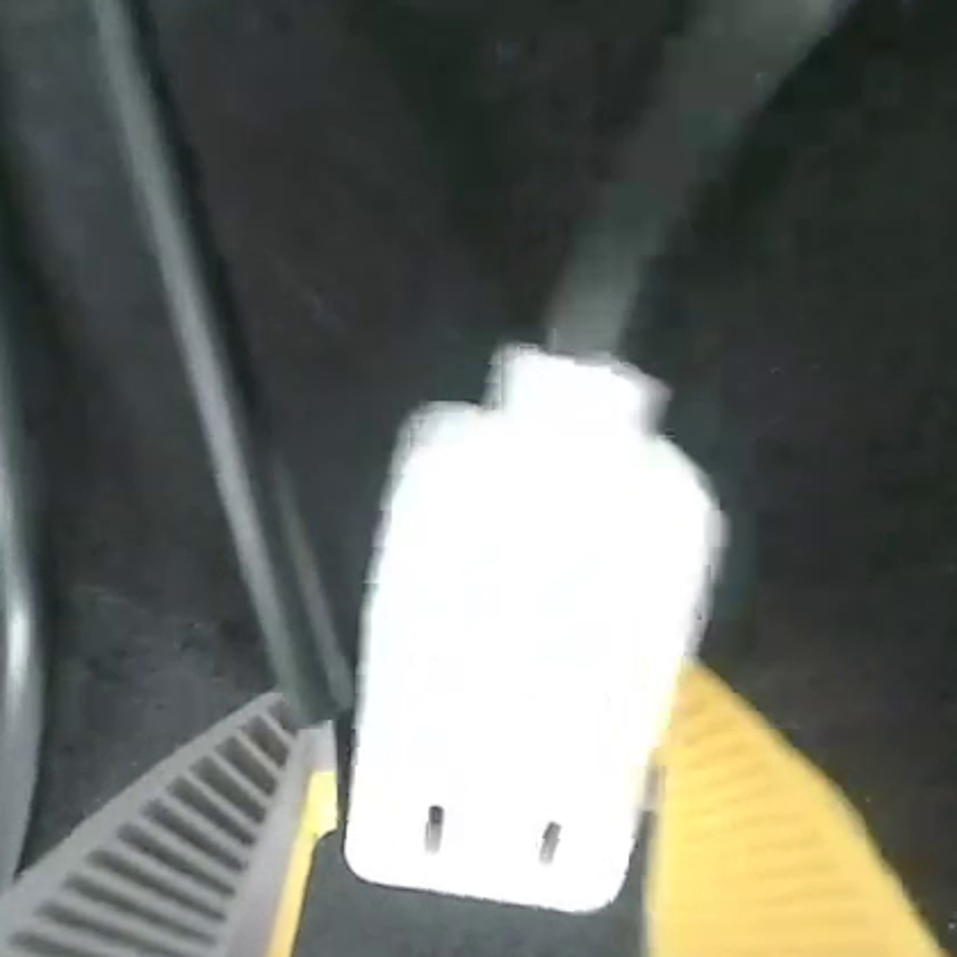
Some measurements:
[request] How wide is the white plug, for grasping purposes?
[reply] 30 mm
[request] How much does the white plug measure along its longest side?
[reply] 54 mm
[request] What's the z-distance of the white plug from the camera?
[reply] 91 mm
